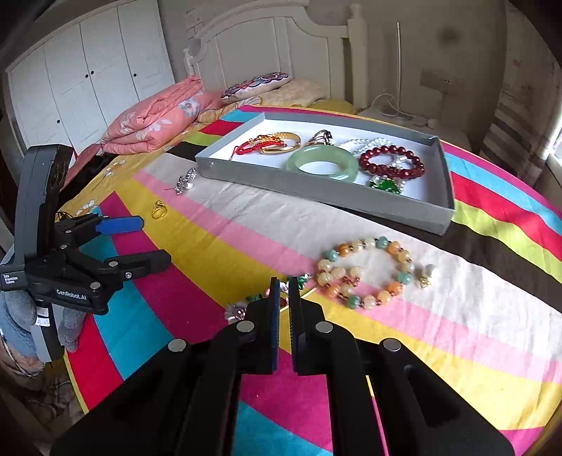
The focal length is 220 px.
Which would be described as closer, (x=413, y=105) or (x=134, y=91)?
(x=413, y=105)

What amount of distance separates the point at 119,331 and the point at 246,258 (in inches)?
5.46

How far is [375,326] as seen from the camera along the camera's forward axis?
121 mm

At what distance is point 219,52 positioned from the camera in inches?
44.55

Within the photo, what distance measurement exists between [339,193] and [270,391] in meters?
0.163

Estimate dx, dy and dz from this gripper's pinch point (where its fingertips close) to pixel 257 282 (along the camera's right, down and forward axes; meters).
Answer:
(-0.019, 0.001, 0.028)

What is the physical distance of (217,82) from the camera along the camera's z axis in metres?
1.362

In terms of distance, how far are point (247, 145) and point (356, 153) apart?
0.160m

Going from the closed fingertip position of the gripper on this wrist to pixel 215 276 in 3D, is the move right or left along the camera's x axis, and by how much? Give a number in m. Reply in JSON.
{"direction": "left", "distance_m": 0.055}

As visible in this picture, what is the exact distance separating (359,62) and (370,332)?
1.120m

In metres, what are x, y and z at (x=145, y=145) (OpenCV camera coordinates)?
(-0.710, -0.447, 0.895)

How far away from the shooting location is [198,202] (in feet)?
0.779

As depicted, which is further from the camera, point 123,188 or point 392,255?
point 123,188

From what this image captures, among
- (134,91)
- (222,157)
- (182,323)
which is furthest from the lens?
(134,91)

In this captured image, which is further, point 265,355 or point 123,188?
point 123,188

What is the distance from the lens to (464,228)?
15.8 centimetres

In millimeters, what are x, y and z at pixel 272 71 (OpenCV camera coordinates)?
(-63, -986, 1064)

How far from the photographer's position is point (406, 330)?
0.115m

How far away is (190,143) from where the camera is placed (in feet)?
1.247

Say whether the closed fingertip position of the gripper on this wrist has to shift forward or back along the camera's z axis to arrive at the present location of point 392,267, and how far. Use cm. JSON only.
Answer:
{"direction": "forward", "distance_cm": 1.9}

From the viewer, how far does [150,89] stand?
60.37 inches

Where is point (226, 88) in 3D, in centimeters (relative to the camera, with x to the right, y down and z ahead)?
(-43.2, -110.5, 136.6)

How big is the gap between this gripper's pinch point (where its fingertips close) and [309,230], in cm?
7.1

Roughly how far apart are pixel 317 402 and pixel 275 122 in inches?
14.94

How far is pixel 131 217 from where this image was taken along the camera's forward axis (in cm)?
20.8

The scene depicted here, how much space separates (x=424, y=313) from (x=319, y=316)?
9.2cm

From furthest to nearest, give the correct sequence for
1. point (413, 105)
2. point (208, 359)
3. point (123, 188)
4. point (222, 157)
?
point (413, 105) > point (123, 188) > point (222, 157) > point (208, 359)
